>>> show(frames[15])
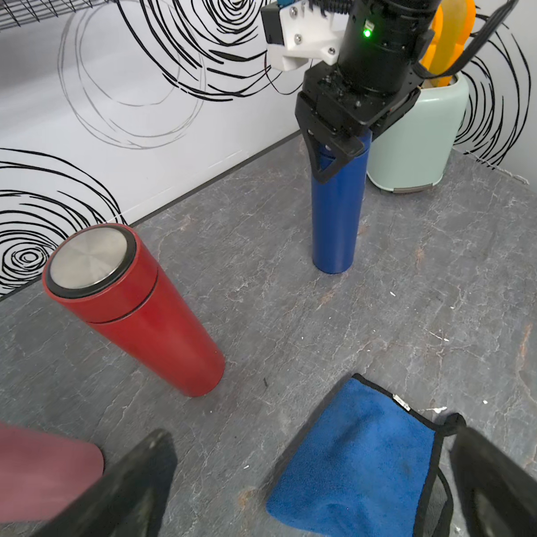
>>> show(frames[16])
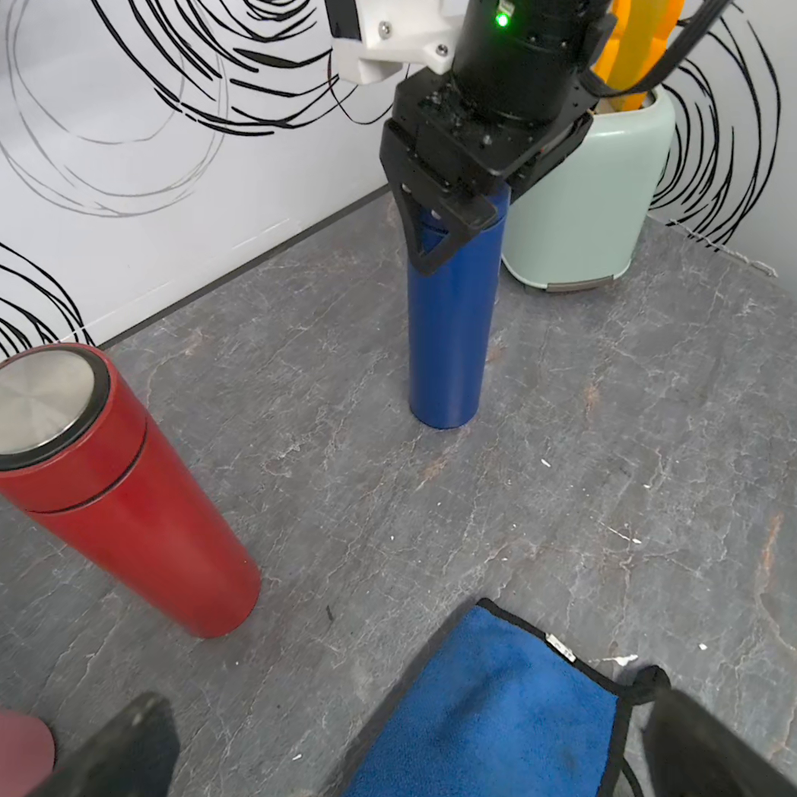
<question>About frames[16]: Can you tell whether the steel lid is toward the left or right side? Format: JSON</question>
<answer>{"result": "left"}</answer>
